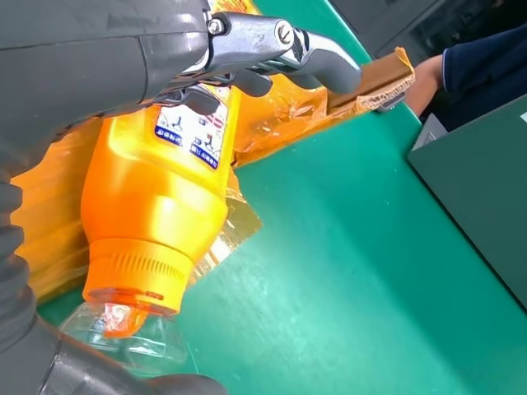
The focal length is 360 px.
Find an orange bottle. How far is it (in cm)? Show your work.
Position in the image: (154, 189)
Edge pixels: (81, 202), (224, 219)
Apparent span = √((224 − 81)² + (219 − 202)²) = 144 px
True span ≈ 6.7 cm
Depth = focal length × true span / apparent span = 360 × 6.7 / 144 = 16.8 cm
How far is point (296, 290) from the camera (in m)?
0.252
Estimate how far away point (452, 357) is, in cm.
33.5
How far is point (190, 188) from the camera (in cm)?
16.2
